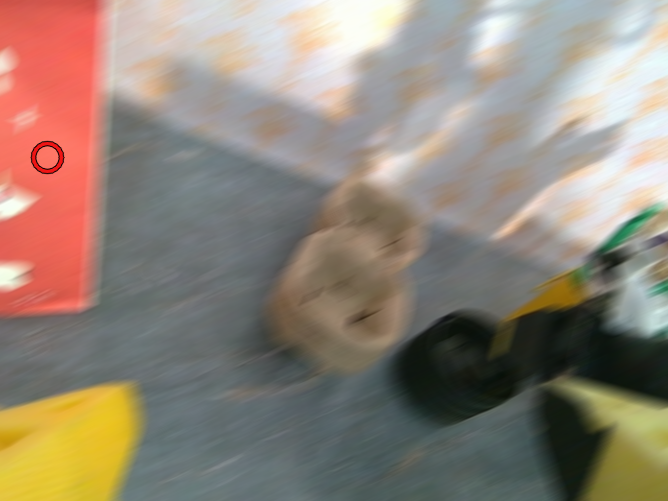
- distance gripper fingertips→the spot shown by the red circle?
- about 0.197 m
